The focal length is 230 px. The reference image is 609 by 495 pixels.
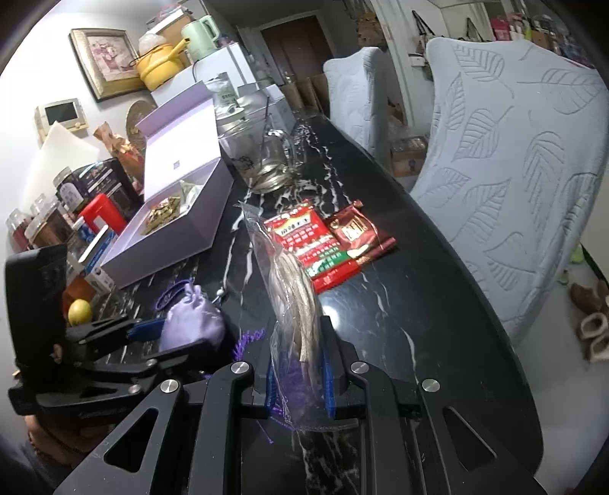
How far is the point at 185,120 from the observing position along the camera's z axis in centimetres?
45.3

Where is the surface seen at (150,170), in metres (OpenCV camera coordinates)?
(-0.364, -0.219, 0.458)

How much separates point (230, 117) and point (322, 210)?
0.372m

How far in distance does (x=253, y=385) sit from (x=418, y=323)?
11.2 cm

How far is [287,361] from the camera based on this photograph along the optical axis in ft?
0.290

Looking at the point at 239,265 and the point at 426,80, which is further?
the point at 426,80

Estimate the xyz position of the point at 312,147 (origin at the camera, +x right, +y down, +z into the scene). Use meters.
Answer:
(0.026, -0.225, 0.434)

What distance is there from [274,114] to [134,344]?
0.571m

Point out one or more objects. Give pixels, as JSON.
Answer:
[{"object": "yellow fruit", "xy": [80, 310]}]

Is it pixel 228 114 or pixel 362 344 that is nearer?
pixel 362 344

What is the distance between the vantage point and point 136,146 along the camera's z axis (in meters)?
0.604

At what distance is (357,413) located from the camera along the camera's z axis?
0.064 m

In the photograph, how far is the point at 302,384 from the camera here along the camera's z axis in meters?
0.089

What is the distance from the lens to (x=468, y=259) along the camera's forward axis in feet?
1.128

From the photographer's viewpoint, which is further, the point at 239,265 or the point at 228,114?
the point at 228,114

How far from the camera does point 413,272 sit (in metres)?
0.163

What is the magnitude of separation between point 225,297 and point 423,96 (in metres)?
2.097

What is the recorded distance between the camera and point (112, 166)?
0.422 meters
